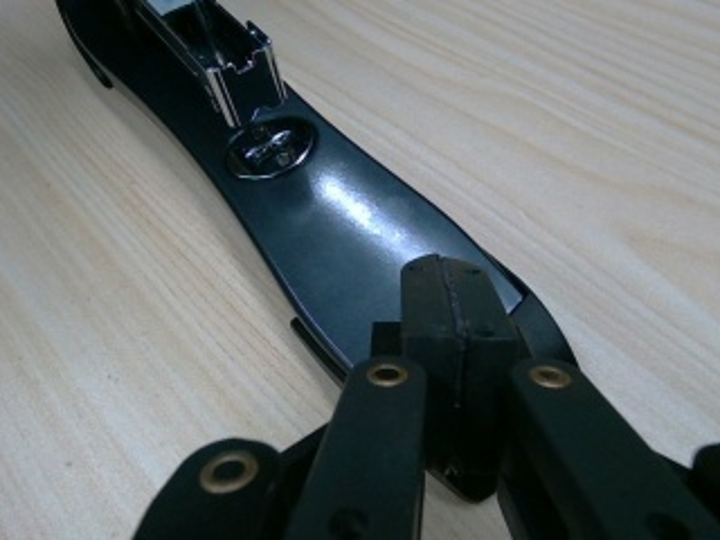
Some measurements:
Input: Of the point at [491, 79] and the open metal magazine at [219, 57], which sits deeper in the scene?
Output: The point at [491, 79].
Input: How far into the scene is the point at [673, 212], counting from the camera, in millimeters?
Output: 140 millimeters.
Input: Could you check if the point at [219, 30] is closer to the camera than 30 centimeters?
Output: Yes.
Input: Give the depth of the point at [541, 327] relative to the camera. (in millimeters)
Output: 92 millimeters.
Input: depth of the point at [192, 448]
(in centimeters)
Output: 12.1 centimeters.
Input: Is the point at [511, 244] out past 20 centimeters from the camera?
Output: No.
